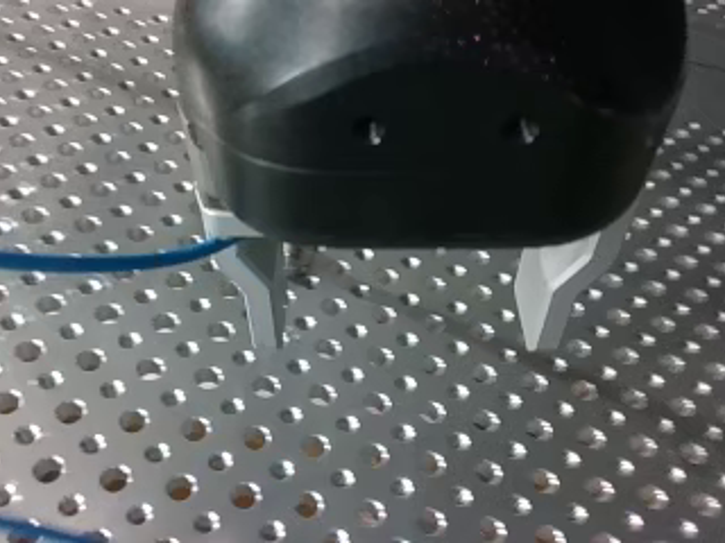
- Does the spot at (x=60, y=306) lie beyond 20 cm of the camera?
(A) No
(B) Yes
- (B)
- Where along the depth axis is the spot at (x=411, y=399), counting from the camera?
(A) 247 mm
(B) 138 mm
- (A)
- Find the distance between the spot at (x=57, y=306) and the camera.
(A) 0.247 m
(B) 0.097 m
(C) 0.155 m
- (A)
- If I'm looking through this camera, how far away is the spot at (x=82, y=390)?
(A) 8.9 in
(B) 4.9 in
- (A)
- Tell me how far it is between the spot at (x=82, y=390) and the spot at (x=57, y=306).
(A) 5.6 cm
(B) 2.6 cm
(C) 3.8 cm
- (C)
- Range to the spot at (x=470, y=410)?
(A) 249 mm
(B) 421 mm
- (A)
